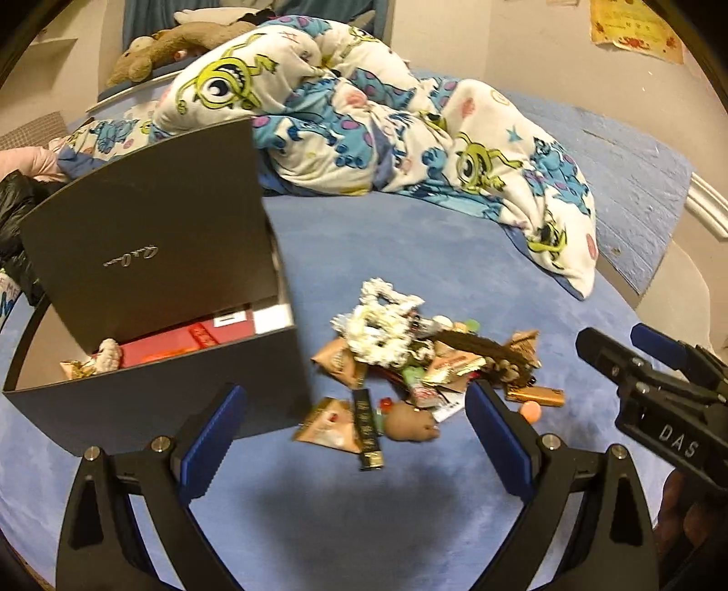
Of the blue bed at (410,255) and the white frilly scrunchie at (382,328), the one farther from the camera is the blue bed.
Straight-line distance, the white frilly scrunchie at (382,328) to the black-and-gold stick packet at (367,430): 98 millimeters.
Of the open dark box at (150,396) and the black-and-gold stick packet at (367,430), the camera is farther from the black-and-gold stick packet.
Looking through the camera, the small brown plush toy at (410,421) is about 212 millimeters away.
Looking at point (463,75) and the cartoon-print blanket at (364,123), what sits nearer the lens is the cartoon-print blanket at (364,123).
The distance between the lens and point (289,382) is 187 millimeters.
